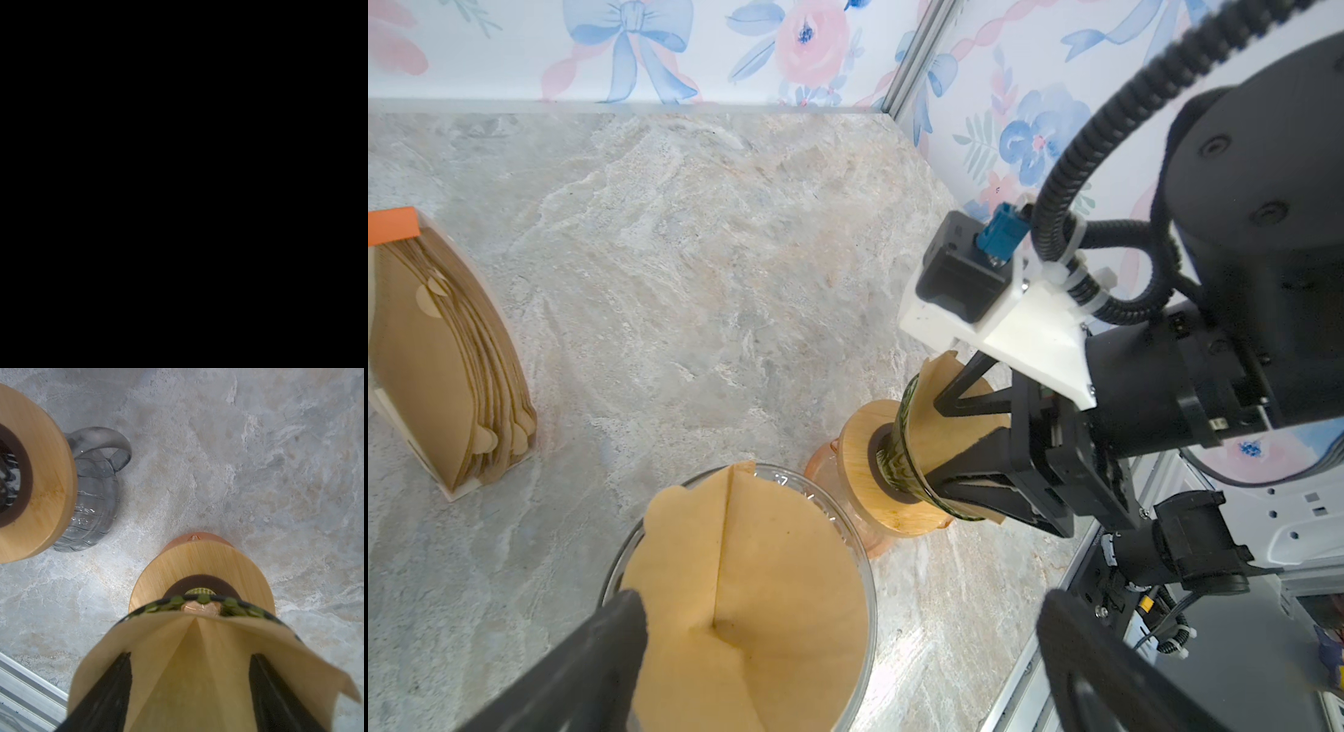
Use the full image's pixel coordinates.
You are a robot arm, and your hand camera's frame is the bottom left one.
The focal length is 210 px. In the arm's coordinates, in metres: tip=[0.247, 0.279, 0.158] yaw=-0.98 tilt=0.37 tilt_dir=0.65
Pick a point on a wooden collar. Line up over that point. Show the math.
Wooden collar: pixel (199, 564)
Where the gripper would land: (191, 580)
Error right in the image: about 0.006 m
Error up in the image: about 0.036 m
Image right, in the arm's axes = (cos(yaw), sin(yaw)) = (cos(-0.98), sin(-0.98)) = (0.557, -0.830)
Image up, in the arm's axes = (-sin(yaw), cos(yaw)) = (0.830, 0.557)
Move = error right * image right + error up * image up = 0.006 * (0.557, -0.830) + 0.036 * (0.830, 0.557) = (0.033, 0.015) m
New position = tip + move = (0.247, 0.279) + (0.033, 0.015) = (0.280, 0.294) m
Distance to move = sqrt(0.033^2 + 0.015^2) = 0.036 m
Lined up already (within 0.02 m)? 0.036 >= 0.02, so no
